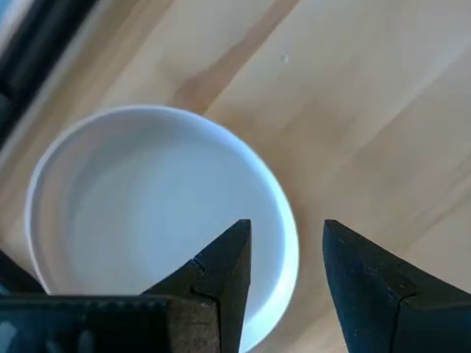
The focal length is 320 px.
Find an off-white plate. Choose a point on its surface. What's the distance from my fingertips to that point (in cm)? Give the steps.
Where the fingertips would meet: pixel (291, 234), depth ≈ 11.0 cm
Off-white plate: pixel (142, 226), depth ≈ 23.0 cm
Forward = object depth − fingertip depth = 23.0 − 11.0 = 12.0 cm
Right of the fingertips ≈ -9.7 cm
Down from the fingertips ≈ 1.5 cm
Distance = √(forward² + right² + down²) = √(12.0² + (-9.7)² + 1.5²) = 15.5 cm
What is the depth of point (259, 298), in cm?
22.6
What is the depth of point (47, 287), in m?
0.235
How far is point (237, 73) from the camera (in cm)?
19.9
